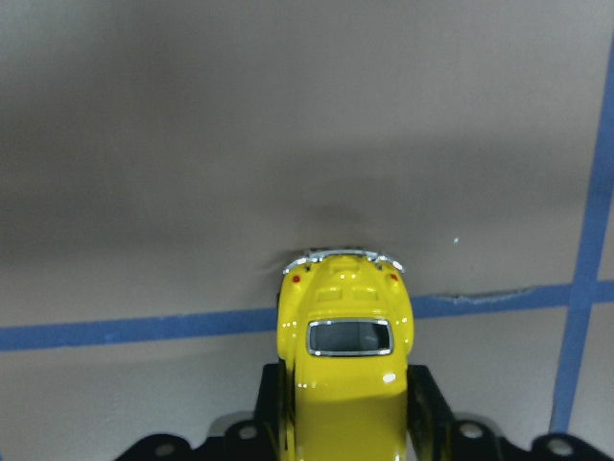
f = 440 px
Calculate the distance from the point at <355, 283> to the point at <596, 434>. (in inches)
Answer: 6.2 in
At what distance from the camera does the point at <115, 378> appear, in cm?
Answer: 17.9 cm
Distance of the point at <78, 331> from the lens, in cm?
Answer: 17.0 cm
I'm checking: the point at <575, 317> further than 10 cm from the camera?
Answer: yes
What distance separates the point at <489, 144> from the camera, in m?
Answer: 0.158 m
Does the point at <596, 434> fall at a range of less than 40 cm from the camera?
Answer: yes
